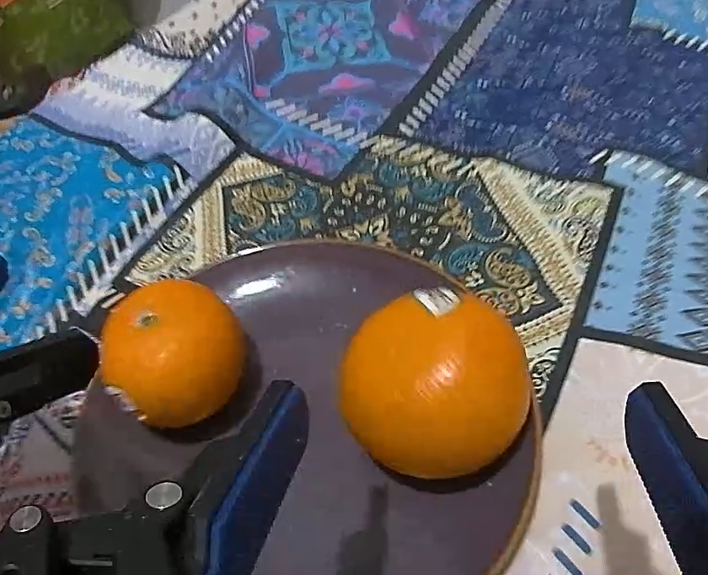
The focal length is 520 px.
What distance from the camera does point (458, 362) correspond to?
6.19 inches

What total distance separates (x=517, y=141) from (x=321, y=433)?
215mm

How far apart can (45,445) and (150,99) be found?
284mm

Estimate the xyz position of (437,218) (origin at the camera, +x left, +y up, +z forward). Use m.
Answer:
(-0.046, 0.038, 0.286)

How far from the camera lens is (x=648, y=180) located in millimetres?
269

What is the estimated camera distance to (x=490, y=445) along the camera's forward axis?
0.159 m

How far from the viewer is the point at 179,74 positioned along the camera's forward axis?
40.2cm

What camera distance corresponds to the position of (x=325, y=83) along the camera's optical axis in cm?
37.2

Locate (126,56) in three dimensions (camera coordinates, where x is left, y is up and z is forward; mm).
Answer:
(225, 208, 425)

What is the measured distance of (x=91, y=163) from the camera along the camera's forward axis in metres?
0.335

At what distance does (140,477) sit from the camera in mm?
201

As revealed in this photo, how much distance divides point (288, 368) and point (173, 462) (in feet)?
0.220

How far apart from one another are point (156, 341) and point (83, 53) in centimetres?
144.4

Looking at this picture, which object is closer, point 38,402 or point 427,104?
point 38,402

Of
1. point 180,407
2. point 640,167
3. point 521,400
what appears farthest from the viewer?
point 640,167

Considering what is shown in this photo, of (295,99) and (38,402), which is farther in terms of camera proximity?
(295,99)

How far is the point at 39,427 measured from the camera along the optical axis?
222 mm

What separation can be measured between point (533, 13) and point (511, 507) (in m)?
0.405

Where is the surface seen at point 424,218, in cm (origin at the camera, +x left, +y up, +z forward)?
(-3.9, 3.8, 28.8)

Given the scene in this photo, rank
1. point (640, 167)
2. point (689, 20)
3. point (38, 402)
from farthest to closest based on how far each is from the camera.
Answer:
1. point (689, 20)
2. point (640, 167)
3. point (38, 402)

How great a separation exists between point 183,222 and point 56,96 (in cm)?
23.8

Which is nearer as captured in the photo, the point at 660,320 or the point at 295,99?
the point at 660,320

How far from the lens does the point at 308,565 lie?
0.561ft
